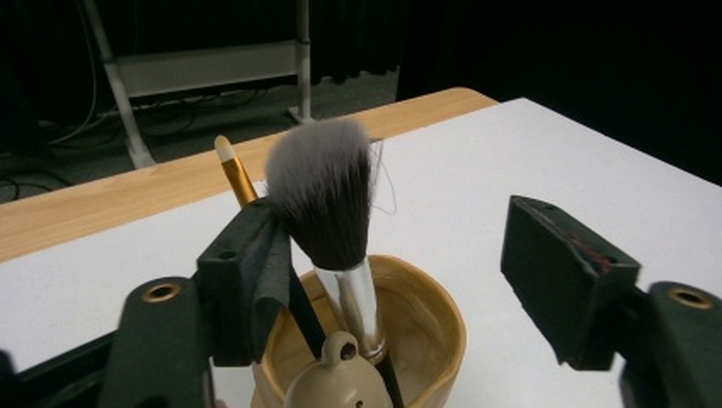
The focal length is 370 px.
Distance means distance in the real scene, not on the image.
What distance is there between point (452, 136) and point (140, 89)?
1358 mm

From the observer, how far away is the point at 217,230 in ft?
0.89

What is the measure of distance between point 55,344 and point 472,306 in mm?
240

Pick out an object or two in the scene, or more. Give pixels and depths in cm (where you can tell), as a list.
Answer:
- thin gold-handled brush (234,174): 13.0 cm
- fluffy makeup brush (327,204)

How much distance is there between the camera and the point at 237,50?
4.783ft

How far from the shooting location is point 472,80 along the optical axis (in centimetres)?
134.3

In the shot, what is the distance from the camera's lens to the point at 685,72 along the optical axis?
76.6 cm

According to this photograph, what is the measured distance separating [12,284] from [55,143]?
1.72m

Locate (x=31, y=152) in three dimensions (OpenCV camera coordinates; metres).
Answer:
(-1.087, -0.174, 1.208)

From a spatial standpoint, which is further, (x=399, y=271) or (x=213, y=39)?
(x=213, y=39)

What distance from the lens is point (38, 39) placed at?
124.7cm

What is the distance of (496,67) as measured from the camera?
4.020 feet

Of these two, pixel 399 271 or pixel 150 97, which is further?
pixel 150 97

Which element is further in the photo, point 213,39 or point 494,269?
point 213,39

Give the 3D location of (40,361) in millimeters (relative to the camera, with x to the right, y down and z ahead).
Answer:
(-165, 81, 189)

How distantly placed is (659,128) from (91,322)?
3.465ft

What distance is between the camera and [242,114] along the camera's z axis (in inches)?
72.70

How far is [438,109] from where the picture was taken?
506mm
